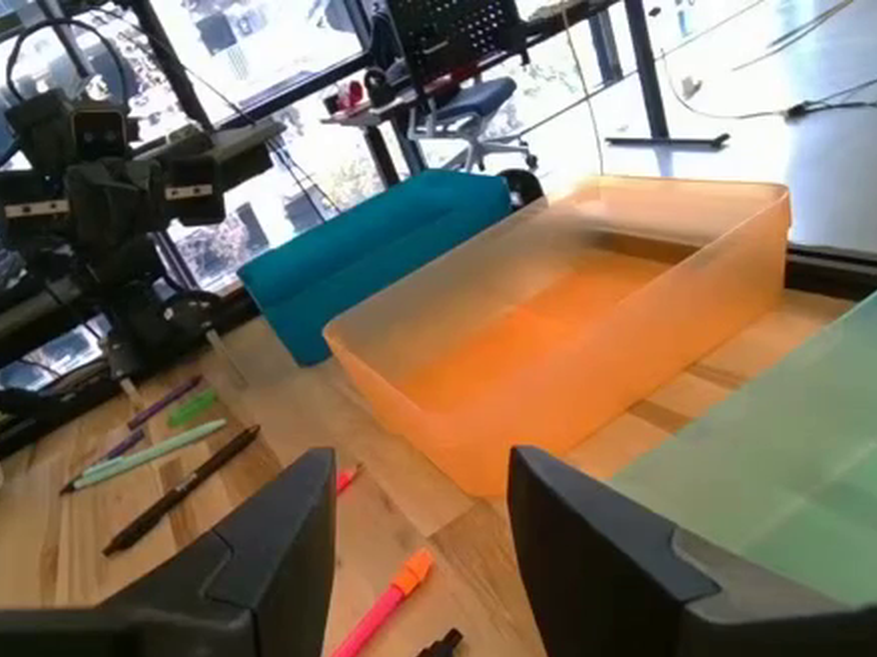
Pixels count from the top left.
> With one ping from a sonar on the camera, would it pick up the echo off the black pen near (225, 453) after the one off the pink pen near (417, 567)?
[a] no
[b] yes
[b]
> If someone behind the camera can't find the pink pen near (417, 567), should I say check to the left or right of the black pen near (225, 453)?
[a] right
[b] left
[a]
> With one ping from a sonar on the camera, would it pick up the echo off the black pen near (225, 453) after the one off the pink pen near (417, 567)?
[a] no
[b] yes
[b]
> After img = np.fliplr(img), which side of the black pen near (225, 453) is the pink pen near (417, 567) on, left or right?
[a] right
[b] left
[b]
